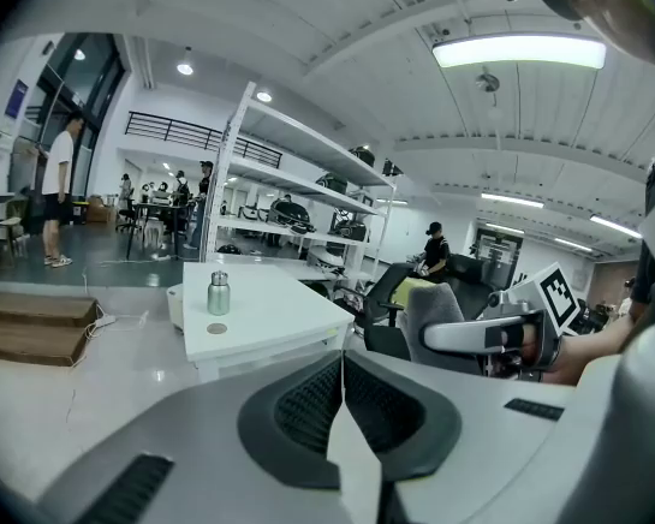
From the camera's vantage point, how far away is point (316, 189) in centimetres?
148.4

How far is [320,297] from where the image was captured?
2.891 ft

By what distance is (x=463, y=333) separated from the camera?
132 mm

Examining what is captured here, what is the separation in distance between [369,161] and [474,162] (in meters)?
2.23

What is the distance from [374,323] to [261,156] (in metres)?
7.24

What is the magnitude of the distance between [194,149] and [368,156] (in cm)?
649.0

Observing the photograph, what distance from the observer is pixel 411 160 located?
10.393ft

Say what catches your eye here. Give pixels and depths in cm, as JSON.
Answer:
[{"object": "container", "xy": [216, 295], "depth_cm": 52.2}]

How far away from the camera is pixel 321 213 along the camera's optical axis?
528.3 cm

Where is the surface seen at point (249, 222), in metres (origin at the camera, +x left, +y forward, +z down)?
(0.548, 1.215, -0.273)

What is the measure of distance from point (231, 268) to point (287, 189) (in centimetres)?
120.9

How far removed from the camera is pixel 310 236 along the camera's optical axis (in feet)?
5.13

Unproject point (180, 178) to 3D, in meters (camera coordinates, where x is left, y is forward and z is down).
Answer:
(3.659, 3.641, -2.059)

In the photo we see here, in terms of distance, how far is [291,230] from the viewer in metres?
1.43

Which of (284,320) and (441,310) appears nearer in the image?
(441,310)

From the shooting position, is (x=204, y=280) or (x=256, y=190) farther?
(x=256, y=190)

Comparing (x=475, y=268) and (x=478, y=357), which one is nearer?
(x=478, y=357)

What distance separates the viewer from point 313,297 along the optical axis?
33.99 inches
